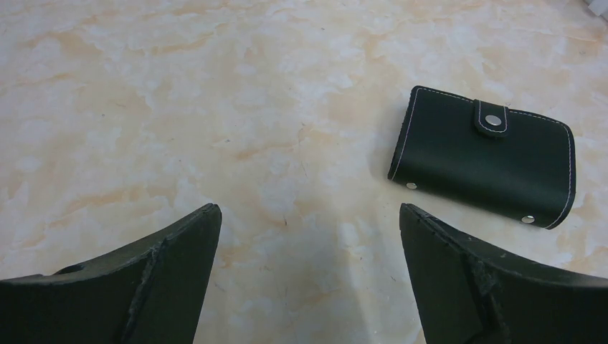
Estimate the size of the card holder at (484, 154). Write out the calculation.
True span ≈ 10.5 cm
Edge pixels: (401, 131), (575, 181)
Span in pixels = √((575 − 401)² + (181 − 131)²) = 181 px
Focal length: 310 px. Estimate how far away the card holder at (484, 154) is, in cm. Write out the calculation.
Distance = focal length × true span / span in pixels = 310 × 10.5 / 181 = 18.0 cm
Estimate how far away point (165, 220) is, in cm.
20.1
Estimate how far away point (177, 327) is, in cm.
10.1
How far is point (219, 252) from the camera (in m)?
0.191
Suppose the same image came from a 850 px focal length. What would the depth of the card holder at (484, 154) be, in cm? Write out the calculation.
Distance = focal length × true span / span in pixels = 850 × 10.5 / 181 = 49.3 cm
